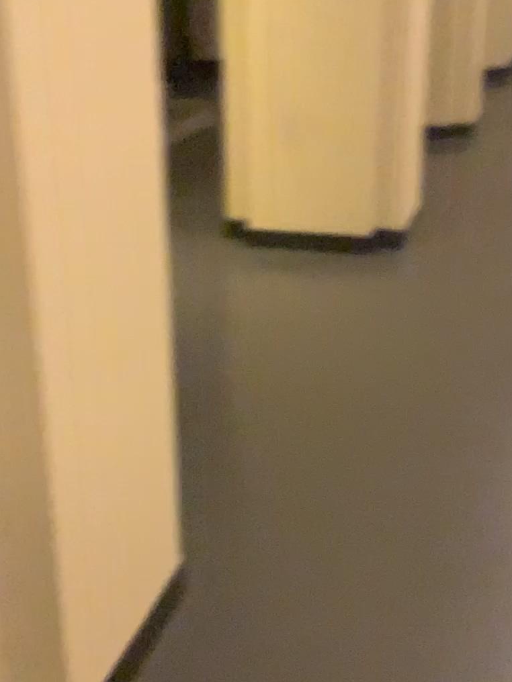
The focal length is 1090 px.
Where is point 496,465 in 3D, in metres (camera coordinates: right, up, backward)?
(0.65, -0.34, -2.94)

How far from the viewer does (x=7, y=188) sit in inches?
63.7

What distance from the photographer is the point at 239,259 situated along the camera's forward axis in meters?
4.69

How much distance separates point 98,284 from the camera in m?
1.96

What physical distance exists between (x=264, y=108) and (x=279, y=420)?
185 centimetres

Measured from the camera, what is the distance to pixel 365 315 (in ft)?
13.3

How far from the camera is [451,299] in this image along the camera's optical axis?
420cm

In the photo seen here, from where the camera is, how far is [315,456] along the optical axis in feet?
9.89

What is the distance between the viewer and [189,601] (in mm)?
2369

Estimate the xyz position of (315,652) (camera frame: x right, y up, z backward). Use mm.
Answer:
(120, -631, -2207)

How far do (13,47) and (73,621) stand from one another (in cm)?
98

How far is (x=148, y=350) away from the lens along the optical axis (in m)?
2.09

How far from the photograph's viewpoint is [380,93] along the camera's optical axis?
454 cm

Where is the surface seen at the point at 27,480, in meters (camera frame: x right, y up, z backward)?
(-0.36, -0.22, -1.73)
